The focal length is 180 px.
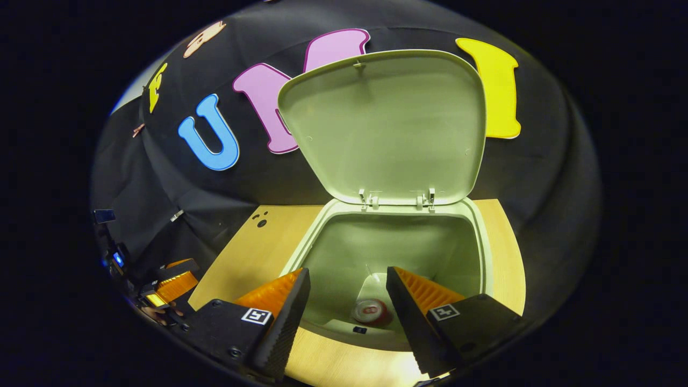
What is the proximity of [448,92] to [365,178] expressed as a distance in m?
0.14

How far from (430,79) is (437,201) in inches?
6.16

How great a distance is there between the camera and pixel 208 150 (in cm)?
47.5

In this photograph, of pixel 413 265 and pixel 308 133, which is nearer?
pixel 308 133

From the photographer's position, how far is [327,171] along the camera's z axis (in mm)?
216

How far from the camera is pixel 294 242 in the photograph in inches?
22.56

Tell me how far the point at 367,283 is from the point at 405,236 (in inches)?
8.08

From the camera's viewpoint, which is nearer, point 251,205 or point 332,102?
point 332,102

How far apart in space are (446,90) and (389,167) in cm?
11.3

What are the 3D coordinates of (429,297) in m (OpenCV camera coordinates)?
(0.055, 0.072, 0.085)

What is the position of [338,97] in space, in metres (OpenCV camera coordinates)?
(-0.006, -0.105, 0.133)

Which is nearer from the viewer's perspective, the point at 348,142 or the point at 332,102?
the point at 332,102

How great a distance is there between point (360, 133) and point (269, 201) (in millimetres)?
676

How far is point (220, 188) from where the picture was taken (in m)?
0.68

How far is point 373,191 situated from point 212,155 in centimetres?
62.4

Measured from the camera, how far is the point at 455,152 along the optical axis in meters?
0.14

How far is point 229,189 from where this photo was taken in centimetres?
68.1

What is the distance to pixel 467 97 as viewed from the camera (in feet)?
0.30

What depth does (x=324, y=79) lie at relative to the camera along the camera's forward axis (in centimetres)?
11.8

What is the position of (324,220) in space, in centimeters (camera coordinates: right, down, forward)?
(-2.7, 3.3, 23.0)

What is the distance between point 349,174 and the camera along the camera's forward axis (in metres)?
0.21

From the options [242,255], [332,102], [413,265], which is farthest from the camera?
[242,255]

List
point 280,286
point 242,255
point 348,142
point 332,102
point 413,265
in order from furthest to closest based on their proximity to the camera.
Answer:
point 242,255
point 413,265
point 348,142
point 332,102
point 280,286
